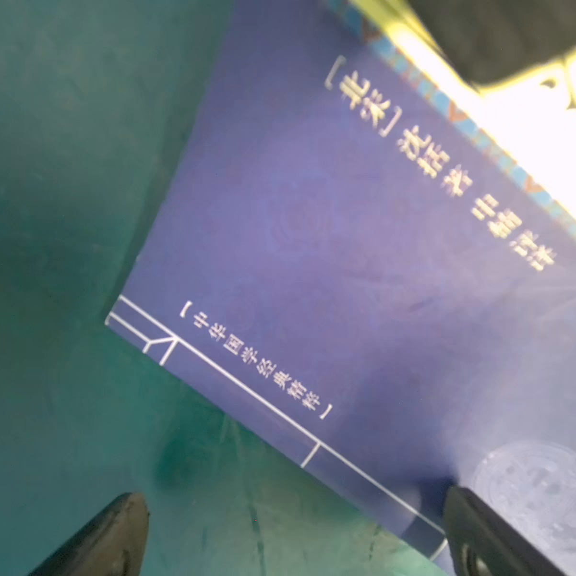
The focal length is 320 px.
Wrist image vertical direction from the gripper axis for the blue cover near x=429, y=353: Up
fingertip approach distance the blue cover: 0.013 m
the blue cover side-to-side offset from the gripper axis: Right: 0.037 m
